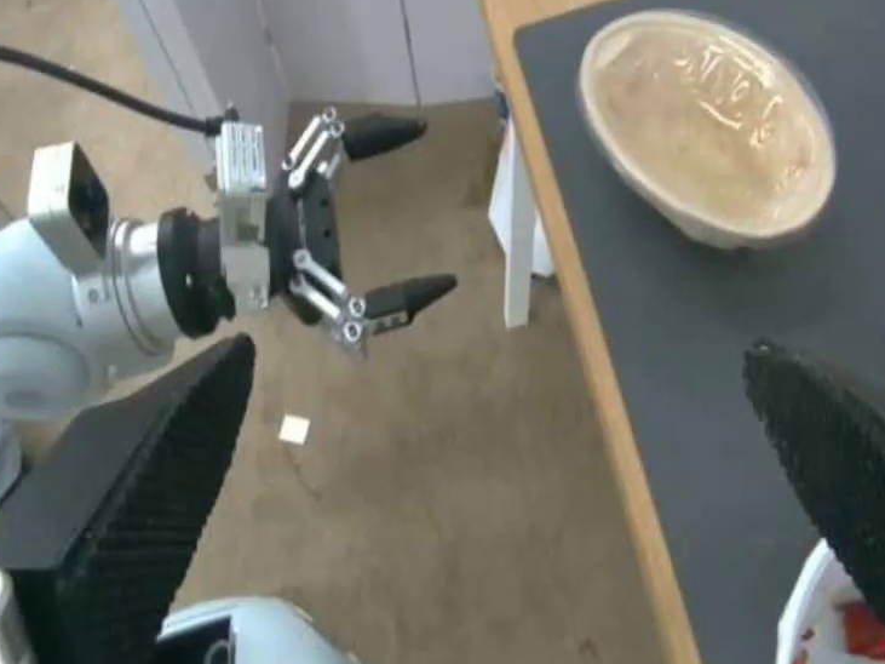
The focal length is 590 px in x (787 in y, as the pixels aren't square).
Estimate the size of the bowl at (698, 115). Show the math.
True size ≈ 21.2 cm
Opposite edges: (600, 30), (816, 217)
Size in pixels = √((816 - 600)² + (217 - 30)²) = 286 px
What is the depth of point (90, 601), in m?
0.07
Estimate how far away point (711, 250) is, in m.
0.49
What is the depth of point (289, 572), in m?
1.23
